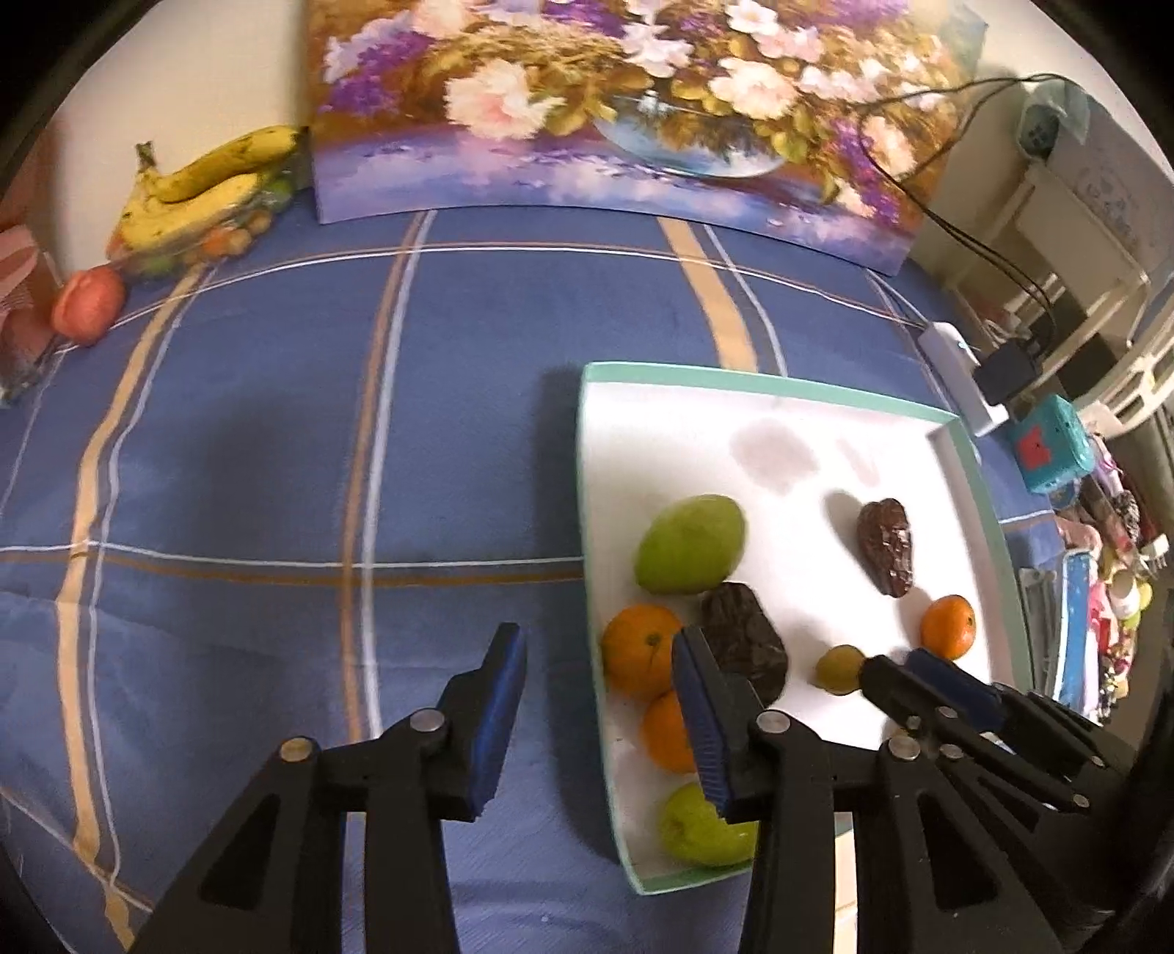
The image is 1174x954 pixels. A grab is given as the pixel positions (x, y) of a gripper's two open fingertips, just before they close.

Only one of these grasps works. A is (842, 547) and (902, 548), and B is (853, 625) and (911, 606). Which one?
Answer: A

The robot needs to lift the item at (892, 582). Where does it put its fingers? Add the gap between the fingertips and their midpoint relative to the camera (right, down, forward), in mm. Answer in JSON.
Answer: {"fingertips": [[836, 497], [919, 585]], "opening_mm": 79, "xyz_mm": [165, 15, 221]}

